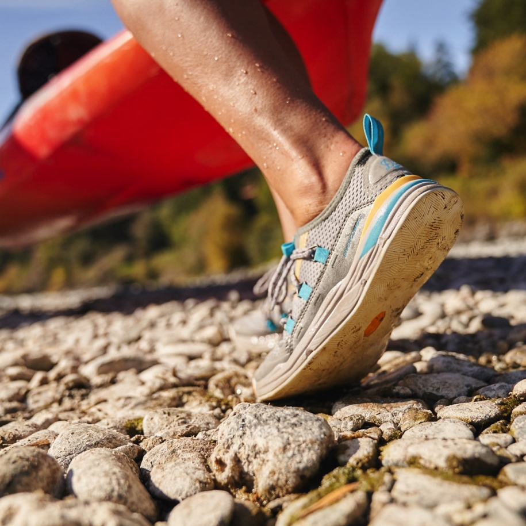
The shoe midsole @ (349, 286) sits 63 cm from the camera.
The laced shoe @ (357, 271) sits 62 cm from the camera.
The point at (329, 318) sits 64 cm from the camera.
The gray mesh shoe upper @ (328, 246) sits 65 cm from the camera.
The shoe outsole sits 62 cm from the camera.
